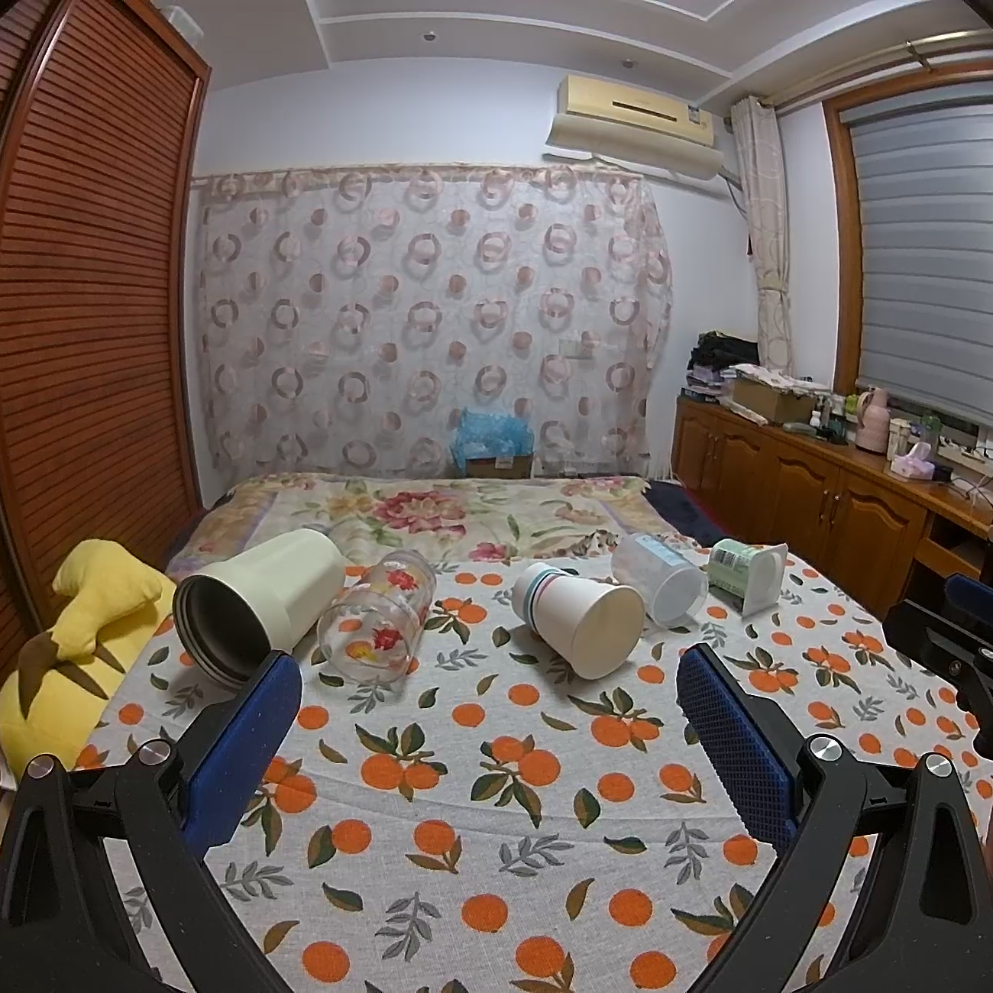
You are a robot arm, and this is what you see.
[request] If the camera rolled a half turn around its lens axis, which side of the image would the square-rimmed yogurt cup @ (752, 570) be on, right or left?
[reply] left
[request] If the cream tumbler stays put and the square-rimmed yogurt cup @ (752, 570) is nudged sideways toward it, is the square-rimmed yogurt cup @ (752, 570) nudged left or right?
[reply] left
[request] If someone meant to list the cream tumbler and the white paper cup @ (583, 619) from right to left but mistakenly went left to right, which would they name first, the white paper cup @ (583, 619) or the cream tumbler?
[reply] the cream tumbler
